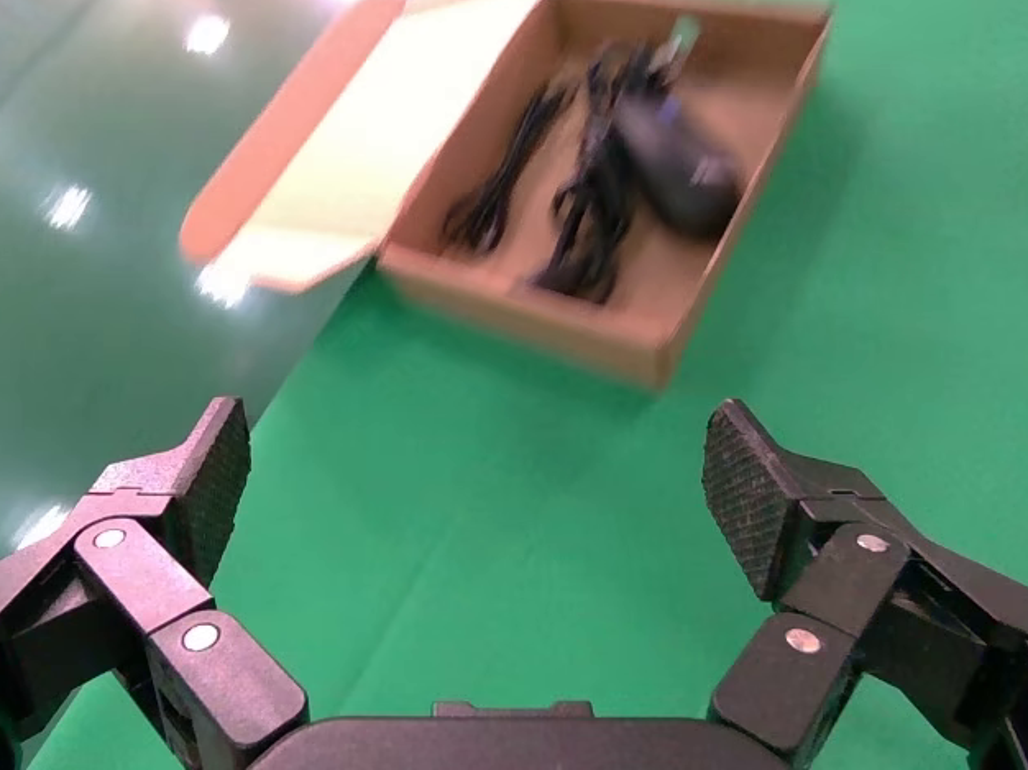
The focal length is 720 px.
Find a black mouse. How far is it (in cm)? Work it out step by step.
Pixel: (685, 169)
Edges: (616, 102), (727, 223)
Span in pixels = √((727 - 616)² + (223 - 102)²) = 164 px
Physical span ≈ 9.8 cm
Depth = focal length · physical span / span in pixels = 720 · 9.8 / 164 = 43.0 cm
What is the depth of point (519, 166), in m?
0.481
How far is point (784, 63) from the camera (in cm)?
44.1
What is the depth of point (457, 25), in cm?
52.9
